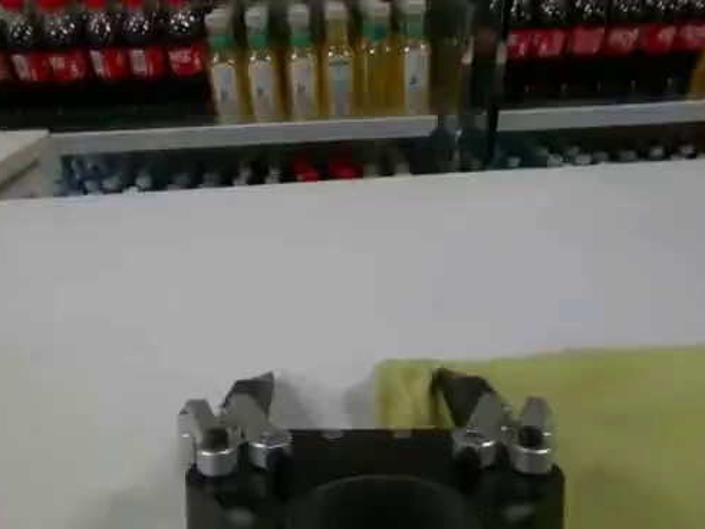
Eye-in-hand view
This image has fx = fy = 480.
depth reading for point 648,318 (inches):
11
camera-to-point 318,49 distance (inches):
35
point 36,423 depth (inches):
8
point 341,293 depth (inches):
12
